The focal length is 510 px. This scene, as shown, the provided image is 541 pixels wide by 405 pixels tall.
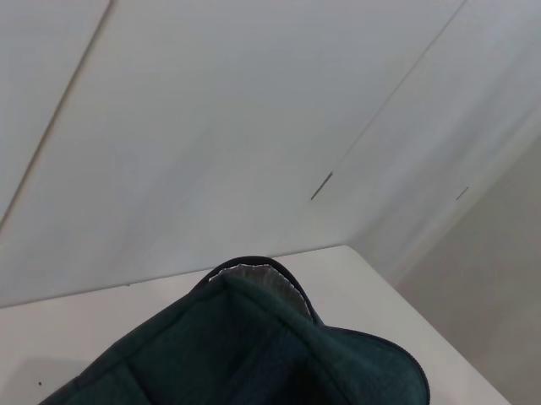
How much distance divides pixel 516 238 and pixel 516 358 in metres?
0.34

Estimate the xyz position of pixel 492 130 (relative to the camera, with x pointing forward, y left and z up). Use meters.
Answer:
(0.977, -0.427, 0.141)

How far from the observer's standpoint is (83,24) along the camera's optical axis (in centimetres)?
26.0

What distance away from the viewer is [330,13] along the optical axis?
15.13 inches

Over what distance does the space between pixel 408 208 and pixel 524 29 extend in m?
0.39

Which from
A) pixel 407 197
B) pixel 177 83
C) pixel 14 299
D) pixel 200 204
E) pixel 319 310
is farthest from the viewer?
pixel 407 197

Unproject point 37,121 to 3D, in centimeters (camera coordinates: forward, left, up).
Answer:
(28.4, 12.4, 4.6)

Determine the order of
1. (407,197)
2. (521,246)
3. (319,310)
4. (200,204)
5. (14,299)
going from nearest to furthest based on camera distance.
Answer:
(14,299), (200,204), (319,310), (407,197), (521,246)

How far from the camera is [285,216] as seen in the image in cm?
60.9

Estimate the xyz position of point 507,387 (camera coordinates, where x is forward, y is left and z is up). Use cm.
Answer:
(149.7, -69.8, -52.8)

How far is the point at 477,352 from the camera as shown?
5.054 ft

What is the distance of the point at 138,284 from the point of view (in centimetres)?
49.1

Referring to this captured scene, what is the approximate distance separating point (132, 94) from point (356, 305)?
517 mm

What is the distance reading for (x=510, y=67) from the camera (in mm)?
763

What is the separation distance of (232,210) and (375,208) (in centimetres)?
39.1

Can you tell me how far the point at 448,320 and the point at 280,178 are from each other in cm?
124.8

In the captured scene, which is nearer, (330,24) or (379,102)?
(330,24)

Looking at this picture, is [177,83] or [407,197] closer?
[177,83]

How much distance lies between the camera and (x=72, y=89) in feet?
0.93

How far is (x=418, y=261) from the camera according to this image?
1.59 metres

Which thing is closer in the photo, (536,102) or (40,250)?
(40,250)

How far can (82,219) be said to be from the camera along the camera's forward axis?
36.8 centimetres

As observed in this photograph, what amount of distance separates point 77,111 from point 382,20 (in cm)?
27.1
